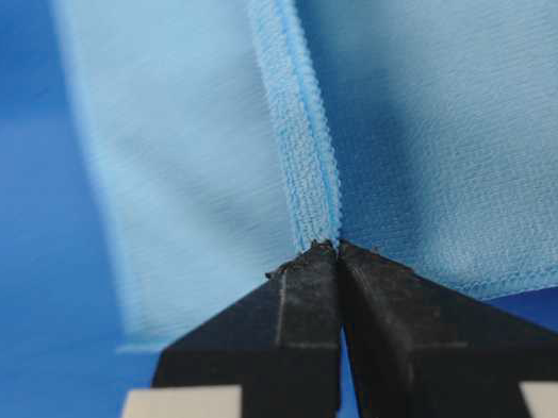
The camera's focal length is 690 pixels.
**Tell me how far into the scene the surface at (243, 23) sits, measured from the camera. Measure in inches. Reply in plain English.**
Its depth is about 8.5 in.

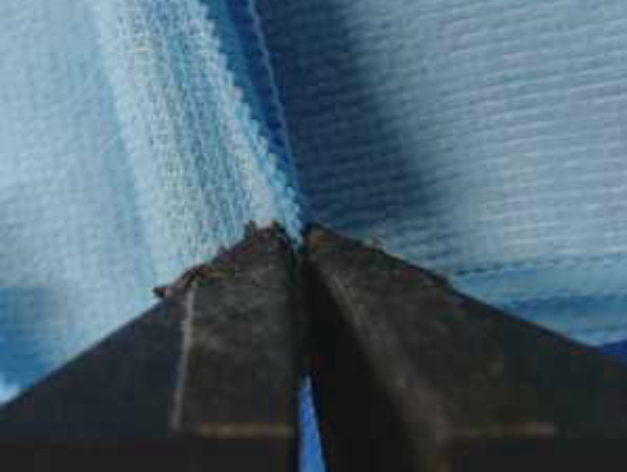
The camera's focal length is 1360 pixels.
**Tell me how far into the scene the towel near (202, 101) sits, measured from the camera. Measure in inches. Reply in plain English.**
Its depth is about 6.8 in.

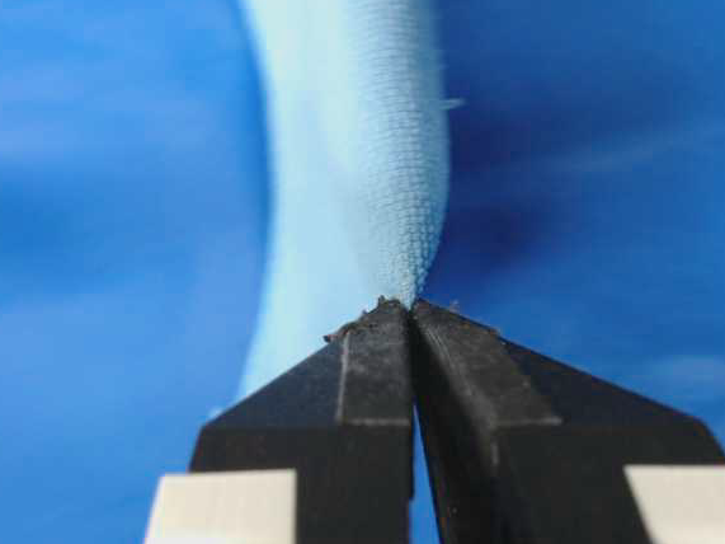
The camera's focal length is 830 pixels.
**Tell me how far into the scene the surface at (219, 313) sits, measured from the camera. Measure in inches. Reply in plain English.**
Its depth is about 13.0 in.

